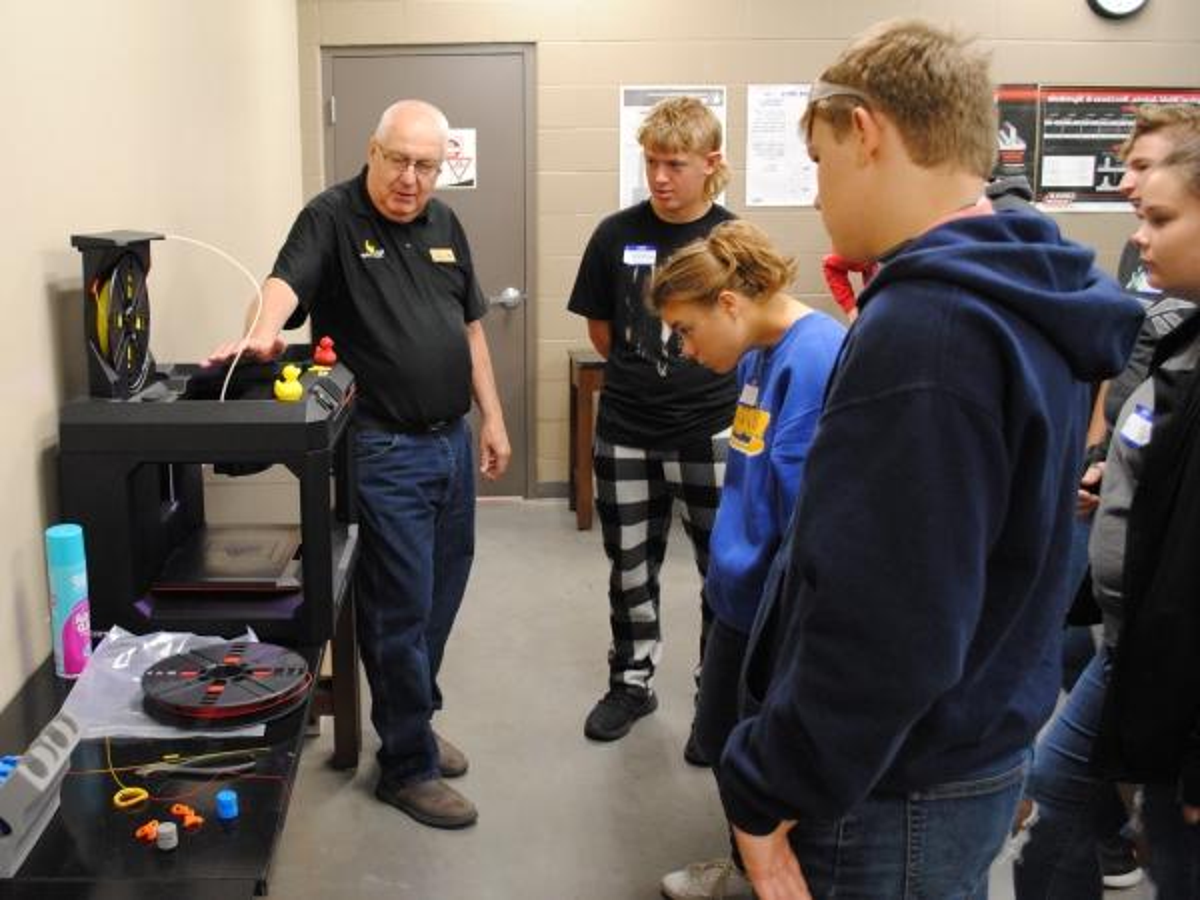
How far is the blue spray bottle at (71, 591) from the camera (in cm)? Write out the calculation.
Endpoints: (63, 522), (75, 678)
Physical size ≈ 21.6 cm
Apparent size = √((75 - 63)² + (678 - 522)²) = 156 px
Focal length ≈ 1150 px
Distance from the camera = focal length · physical size / apparent size = 1150 · 21.6 / 156 = 159.2 cm
